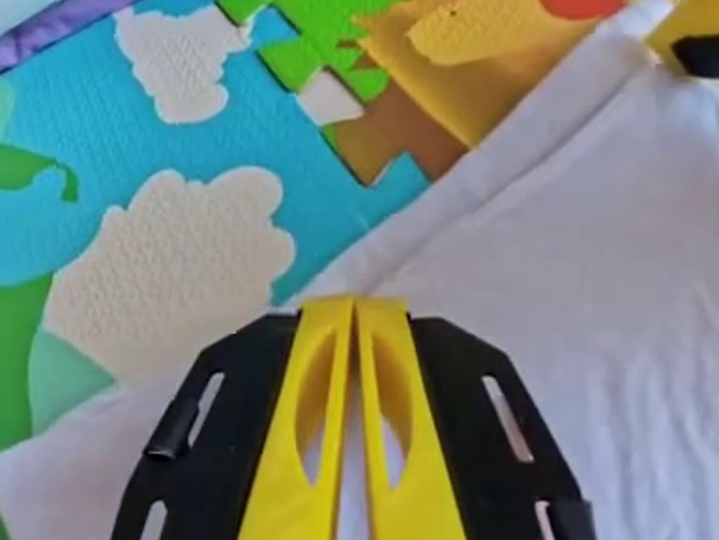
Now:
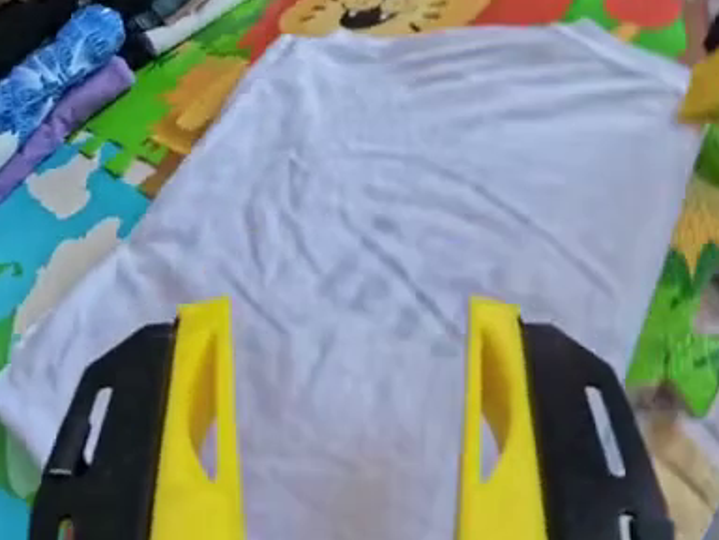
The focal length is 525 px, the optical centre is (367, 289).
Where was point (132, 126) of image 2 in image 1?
[317, 0]
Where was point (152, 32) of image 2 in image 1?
out of view
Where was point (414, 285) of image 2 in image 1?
out of view
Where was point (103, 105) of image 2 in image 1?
out of view
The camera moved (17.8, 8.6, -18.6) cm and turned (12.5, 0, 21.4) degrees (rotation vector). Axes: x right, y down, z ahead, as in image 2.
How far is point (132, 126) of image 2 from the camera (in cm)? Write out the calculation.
In image 1: (317, 0)
Lens distortion: too large to triangulate
Depth ≈ 55.0 cm
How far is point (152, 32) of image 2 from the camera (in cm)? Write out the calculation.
In image 1: out of view, so can't triangulate
Depth ≈ 62.6 cm
